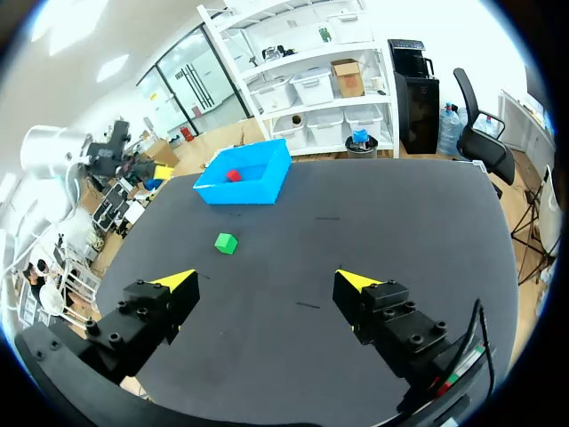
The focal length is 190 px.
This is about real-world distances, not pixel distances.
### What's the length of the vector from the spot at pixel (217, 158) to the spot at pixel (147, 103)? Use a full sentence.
In the real scene, the spot at pixel (217, 158) and the spot at pixel (147, 103) are separated by 4952 millimetres, point to point.

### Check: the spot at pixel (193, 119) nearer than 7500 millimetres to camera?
yes

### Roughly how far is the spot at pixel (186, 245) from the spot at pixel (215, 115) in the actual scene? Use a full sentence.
The Euclidean distance from the spot at pixel (186, 245) to the spot at pixel (215, 115) measures 3936 millimetres.

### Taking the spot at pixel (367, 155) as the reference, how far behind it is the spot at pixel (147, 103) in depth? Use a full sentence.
The spot at pixel (147, 103) sits deeper in the scene than the spot at pixel (367, 155), by 2281 millimetres.

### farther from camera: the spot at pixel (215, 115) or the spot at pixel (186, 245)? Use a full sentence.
Looking at the spot at pixel (215, 115) and the spot at pixel (186, 245), the one further back is the spot at pixel (215, 115).

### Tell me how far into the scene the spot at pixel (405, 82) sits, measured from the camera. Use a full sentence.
Seen from the camera, the spot at pixel (405, 82) lies at a depth of 879 millimetres.

